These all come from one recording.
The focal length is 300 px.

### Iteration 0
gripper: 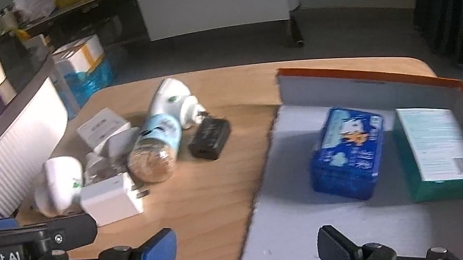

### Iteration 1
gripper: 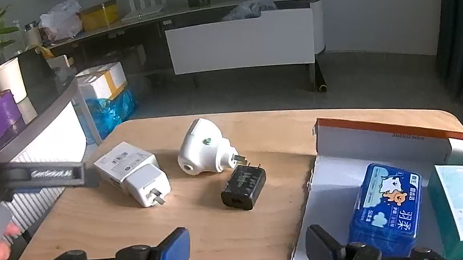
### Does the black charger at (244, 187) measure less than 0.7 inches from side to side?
No


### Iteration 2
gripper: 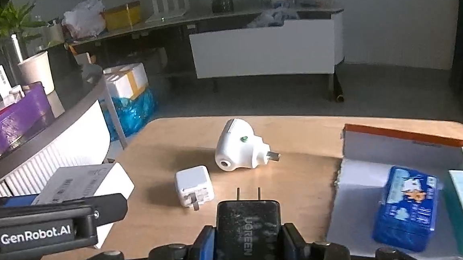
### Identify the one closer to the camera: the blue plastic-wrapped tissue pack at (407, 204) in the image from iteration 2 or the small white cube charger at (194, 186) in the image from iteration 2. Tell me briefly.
The blue plastic-wrapped tissue pack is in front.

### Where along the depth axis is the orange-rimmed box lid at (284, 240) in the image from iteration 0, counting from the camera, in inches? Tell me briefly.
8.7 inches or so.

